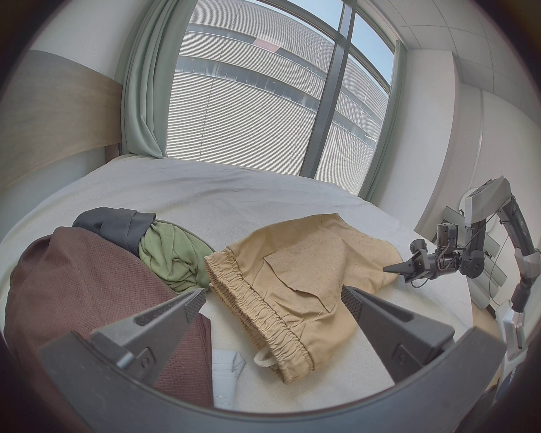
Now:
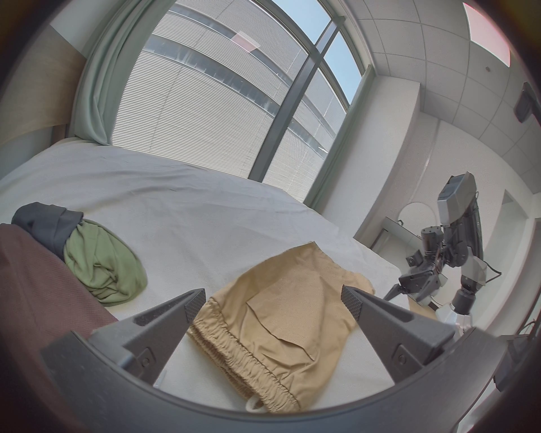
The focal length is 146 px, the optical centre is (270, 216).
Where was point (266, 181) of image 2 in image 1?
[318, 177]
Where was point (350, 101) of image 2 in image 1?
[390, 83]
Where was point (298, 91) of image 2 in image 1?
[335, 82]
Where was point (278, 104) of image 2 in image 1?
[316, 98]
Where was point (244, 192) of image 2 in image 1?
[299, 189]
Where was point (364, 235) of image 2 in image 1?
[425, 226]
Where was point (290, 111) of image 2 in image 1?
[331, 104]
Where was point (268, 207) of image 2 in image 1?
[325, 202]
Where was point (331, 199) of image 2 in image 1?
[386, 190]
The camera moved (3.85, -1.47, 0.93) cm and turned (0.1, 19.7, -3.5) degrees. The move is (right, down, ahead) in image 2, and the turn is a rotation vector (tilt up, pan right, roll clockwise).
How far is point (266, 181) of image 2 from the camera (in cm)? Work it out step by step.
In image 1: (318, 177)
Lens distortion: small
With the camera's turn undone = (318, 177) rotated by (-0.1, -19.7, 3.5) degrees = (268, 181)
Disparity in x = 268 - 266 = 2 px, too small to triangulate
Depth by eye ≈ 161.1 cm
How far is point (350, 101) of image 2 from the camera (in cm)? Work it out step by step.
In image 1: (390, 83)
Lens distortion: too large to triangulate
Depth by eye ≈ 177.4 cm
